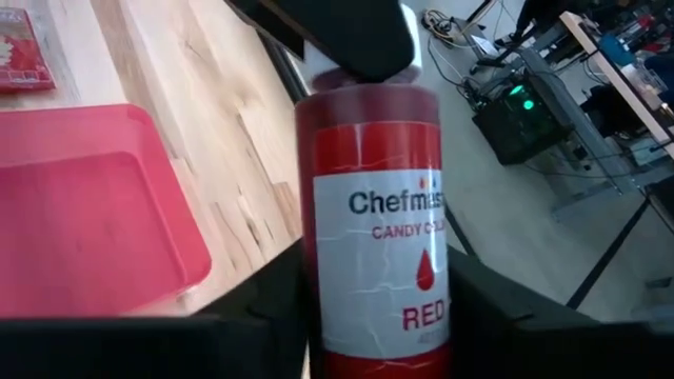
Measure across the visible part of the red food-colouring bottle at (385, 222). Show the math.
Real size ≈ 3.1 cm
Opposite edges: (303, 227), (443, 219)
Size in pixels = √((443 − 303)² + (227 − 219)²) = 140 px
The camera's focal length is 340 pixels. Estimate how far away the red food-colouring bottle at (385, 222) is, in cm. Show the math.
Distance from the camera = focal length × real size ÷ size in pixels = 340 × 3.1 ÷ 140 = 7.5 cm
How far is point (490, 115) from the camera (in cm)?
266.5
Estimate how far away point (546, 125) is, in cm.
241.5
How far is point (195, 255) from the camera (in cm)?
31.6
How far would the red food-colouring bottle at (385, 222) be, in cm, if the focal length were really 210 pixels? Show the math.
Distance from the camera = focal length × real size ÷ size in pixels = 210 × 3.1 ÷ 140 = 4.7 cm
